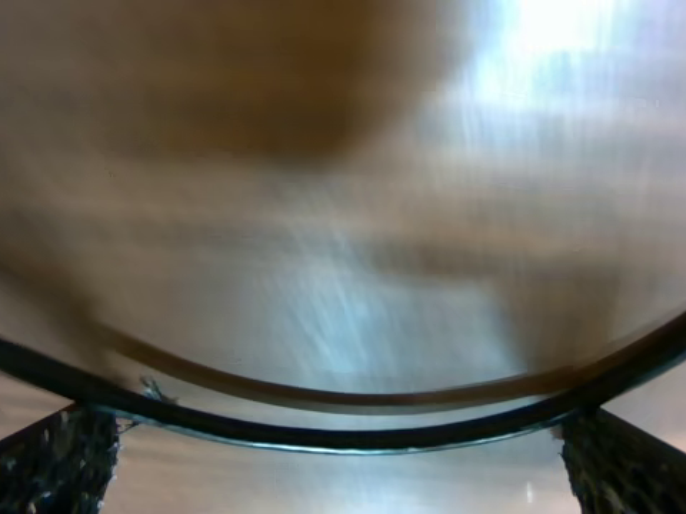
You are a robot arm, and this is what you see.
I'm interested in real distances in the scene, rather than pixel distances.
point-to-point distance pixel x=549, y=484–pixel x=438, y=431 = 3.5 centimeters
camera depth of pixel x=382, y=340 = 8.9 centimeters
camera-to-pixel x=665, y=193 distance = 7.1 centimeters
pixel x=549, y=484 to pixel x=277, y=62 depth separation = 4.4 centimeters
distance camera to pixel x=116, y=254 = 8.3 centimeters
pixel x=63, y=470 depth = 7.8 centimeters
